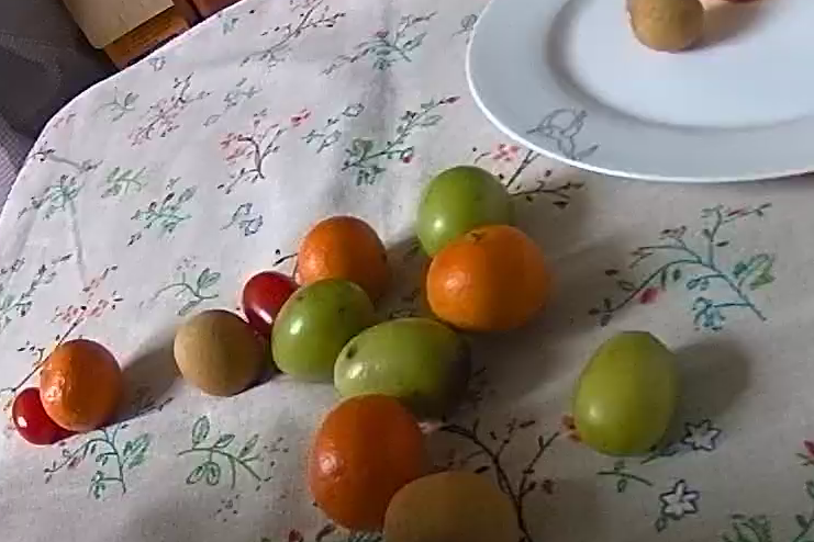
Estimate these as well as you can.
**Question:** For a person standing where the camera is and facing the same way, which hand, left or right, is nearer to the green fruit at pixel (626, 391)?
**Answer:** Right.

**Question:** Once the image is turned upside down by a half-turn rotation, is the tomato at pixel (34, 426) on the left or right of the green fruit at pixel (626, 391)?
**Answer:** Right.

